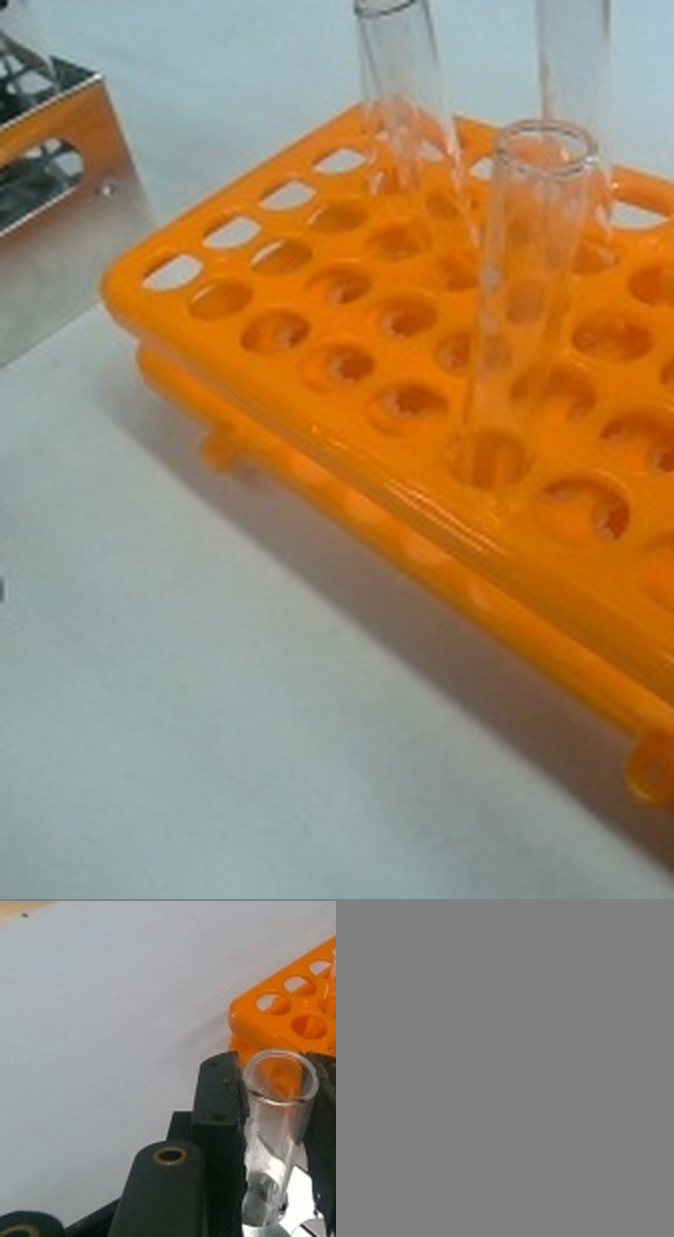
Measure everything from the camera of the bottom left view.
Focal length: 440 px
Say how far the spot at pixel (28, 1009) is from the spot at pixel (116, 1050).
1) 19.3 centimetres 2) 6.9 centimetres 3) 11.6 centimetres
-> 2
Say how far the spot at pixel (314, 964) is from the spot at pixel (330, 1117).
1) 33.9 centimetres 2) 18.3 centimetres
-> 2
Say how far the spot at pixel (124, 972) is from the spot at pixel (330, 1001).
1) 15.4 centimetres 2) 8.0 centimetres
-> 1
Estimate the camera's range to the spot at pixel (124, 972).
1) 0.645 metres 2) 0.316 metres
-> 2
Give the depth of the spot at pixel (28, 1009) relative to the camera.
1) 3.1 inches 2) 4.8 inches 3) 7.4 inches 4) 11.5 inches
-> 4
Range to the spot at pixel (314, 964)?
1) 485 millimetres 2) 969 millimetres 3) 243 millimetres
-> 3
